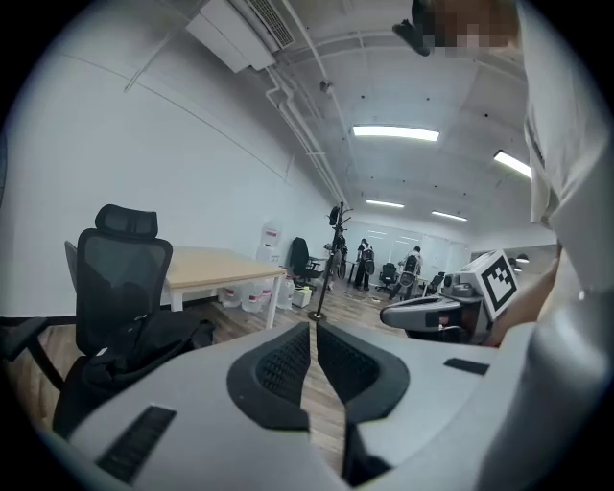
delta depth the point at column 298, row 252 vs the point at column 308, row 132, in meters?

around 1.2 metres

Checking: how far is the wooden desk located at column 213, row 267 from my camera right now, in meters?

around 0.9 metres

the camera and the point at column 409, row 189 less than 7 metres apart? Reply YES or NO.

YES

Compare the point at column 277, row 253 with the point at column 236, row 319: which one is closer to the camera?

the point at column 236, row 319

